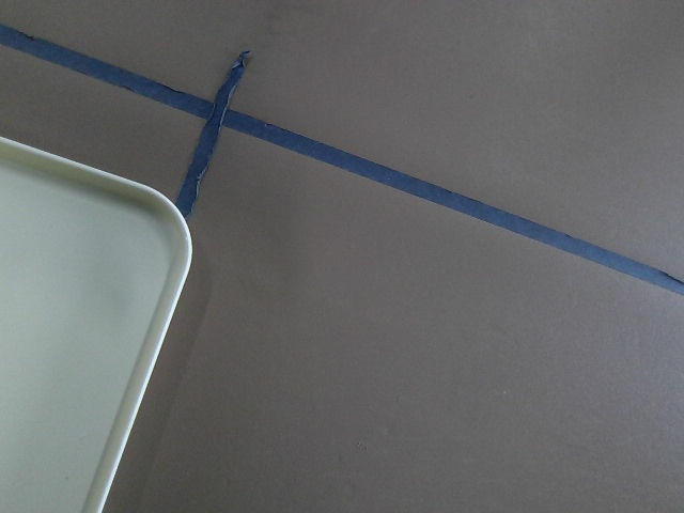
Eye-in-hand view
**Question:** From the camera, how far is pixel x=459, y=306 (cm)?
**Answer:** Close to 28.6 cm.

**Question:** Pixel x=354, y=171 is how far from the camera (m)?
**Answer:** 0.281 m, roughly.

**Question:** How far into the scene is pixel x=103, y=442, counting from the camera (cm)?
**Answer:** 24.0 cm.

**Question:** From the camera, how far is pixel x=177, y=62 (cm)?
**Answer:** I'd estimate 26.7 cm.

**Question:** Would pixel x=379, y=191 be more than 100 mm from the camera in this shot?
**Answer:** yes

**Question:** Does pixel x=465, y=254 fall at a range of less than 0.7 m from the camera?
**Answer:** yes

